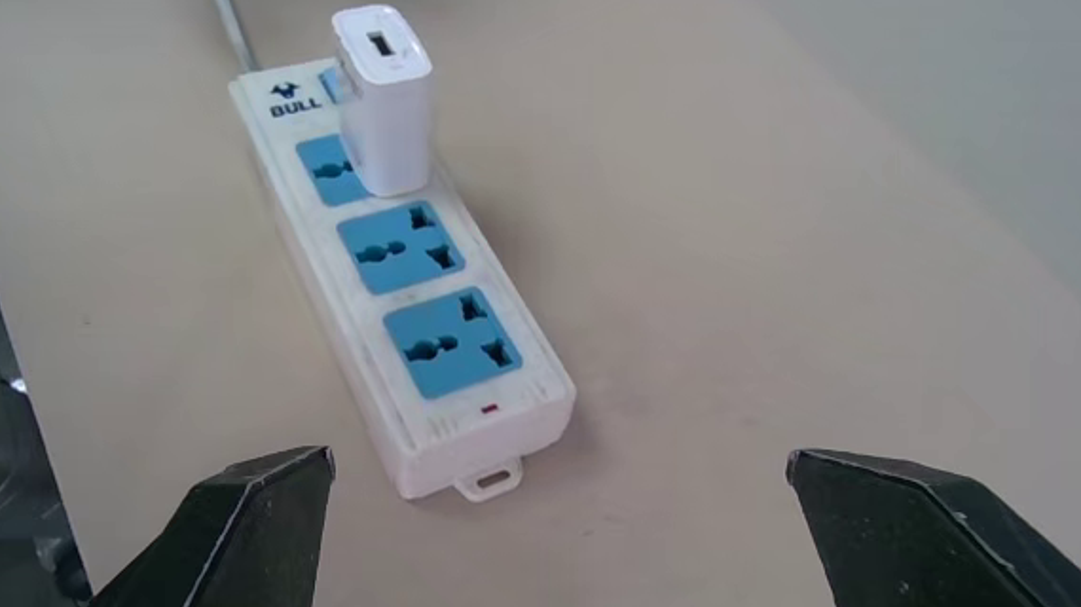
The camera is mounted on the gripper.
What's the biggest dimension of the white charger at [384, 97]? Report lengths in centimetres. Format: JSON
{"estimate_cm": 5.7}

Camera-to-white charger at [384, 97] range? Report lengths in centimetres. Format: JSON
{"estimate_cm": 21.8}

